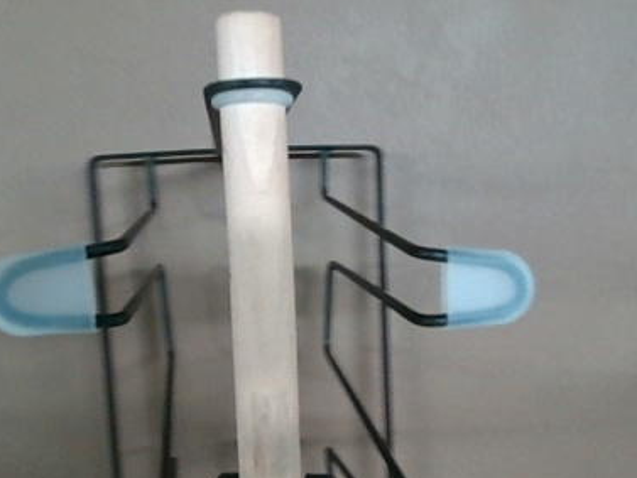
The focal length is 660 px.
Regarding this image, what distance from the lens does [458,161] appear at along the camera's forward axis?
0.33 meters

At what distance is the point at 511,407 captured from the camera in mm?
346

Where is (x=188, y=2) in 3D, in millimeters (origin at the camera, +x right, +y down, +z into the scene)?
(-61, -110, 308)

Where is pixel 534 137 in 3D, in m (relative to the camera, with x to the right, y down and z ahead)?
(0.110, -0.051, 0.335)

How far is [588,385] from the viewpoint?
1.151 ft

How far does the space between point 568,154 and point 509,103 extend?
41 mm

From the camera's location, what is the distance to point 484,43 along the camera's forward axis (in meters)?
0.33

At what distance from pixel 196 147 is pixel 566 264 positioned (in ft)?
0.65

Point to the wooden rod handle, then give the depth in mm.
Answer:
[259, 274], 132 mm

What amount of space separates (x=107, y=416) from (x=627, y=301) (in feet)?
0.91

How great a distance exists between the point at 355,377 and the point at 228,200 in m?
0.22

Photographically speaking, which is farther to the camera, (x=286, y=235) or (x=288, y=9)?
(x=288, y=9)

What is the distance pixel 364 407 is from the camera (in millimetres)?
335

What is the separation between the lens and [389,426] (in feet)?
1.10

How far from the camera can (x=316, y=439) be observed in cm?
33.3

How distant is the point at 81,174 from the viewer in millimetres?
309

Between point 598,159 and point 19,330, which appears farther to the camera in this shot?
point 598,159

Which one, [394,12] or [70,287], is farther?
[394,12]
